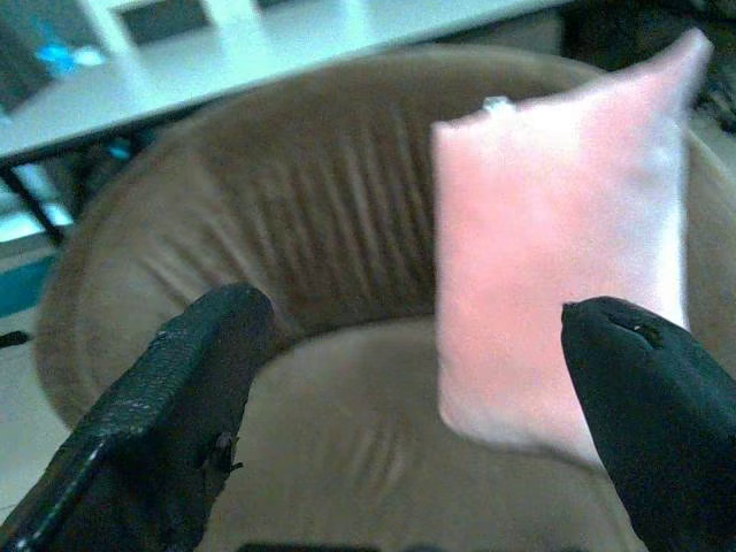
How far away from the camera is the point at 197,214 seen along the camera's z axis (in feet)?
2.084

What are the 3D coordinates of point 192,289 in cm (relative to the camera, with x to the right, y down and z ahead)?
(-24.4, 1.5, 63.4)

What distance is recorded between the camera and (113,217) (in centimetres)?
60.4

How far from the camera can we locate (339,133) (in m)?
0.640

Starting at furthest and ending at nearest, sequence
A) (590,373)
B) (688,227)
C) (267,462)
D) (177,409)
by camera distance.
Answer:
(267,462)
(688,227)
(590,373)
(177,409)

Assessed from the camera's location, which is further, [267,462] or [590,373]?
[267,462]

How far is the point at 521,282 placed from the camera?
1.558ft

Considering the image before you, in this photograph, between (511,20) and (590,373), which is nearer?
(590,373)

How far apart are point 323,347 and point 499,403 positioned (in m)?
0.313

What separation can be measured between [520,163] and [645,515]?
17.56 inches

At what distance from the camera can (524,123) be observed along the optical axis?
48.0 cm

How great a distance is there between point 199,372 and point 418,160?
591 millimetres

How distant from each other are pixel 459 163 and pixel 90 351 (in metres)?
0.481

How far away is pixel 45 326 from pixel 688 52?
2.395 feet

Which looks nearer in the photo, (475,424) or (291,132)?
(475,424)

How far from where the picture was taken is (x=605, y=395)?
0.084 m

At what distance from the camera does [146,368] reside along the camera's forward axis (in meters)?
0.066

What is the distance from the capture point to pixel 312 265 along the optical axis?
2.249ft

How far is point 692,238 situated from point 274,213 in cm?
49.9

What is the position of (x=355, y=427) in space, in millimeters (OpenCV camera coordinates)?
(-21, 189, 595)

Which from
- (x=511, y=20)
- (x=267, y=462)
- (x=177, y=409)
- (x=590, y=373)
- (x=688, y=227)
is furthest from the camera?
(x=511, y=20)

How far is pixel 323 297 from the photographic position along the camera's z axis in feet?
2.334

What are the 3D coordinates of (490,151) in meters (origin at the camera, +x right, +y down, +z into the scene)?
(0.126, -0.136, 0.498)
